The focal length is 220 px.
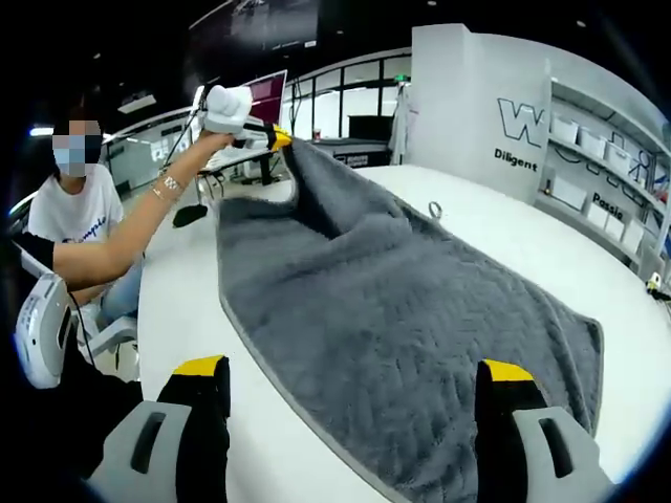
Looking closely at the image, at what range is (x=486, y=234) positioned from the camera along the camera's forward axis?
0.40m

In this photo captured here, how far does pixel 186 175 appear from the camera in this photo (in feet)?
0.89

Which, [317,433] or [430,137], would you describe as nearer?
[317,433]

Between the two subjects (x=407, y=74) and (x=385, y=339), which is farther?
(x=407, y=74)

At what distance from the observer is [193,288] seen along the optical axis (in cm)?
24.1

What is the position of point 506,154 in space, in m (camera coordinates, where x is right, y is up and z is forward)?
(1.761, 1.181, 1.773)

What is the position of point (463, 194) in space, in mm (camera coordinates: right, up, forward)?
(401, 231, 666)

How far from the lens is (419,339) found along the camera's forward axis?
7.56 inches

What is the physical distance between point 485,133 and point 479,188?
1.82 meters

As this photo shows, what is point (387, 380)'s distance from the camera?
0.517 ft

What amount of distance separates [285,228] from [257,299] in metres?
0.17

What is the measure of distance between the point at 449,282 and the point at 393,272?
7.3 centimetres

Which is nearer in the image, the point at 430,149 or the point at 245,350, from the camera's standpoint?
the point at 245,350

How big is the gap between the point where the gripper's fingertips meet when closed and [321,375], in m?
0.06

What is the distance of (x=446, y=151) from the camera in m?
2.21

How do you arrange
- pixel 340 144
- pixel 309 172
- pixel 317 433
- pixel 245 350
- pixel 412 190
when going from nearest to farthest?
pixel 317 433
pixel 245 350
pixel 309 172
pixel 412 190
pixel 340 144

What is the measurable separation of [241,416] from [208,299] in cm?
15.4

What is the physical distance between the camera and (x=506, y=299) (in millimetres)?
232

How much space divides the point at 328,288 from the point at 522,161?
103.46 inches

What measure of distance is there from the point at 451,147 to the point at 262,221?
2.56 meters

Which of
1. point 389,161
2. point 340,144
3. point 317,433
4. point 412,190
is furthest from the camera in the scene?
point 389,161

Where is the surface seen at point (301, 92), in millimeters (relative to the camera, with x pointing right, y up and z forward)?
(-1179, 4321, 4389)

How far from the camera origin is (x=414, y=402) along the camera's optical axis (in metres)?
0.14

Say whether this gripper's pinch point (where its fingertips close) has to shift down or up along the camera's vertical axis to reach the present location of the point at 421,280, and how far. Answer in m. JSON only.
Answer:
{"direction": "up", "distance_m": 0.032}

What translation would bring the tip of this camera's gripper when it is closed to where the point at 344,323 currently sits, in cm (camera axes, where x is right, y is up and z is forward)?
(-1.4, -0.4, 8.1)

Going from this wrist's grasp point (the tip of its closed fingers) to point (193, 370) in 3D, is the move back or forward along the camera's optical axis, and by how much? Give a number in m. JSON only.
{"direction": "back", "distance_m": 0.052}

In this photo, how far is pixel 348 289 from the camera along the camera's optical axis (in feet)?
0.82
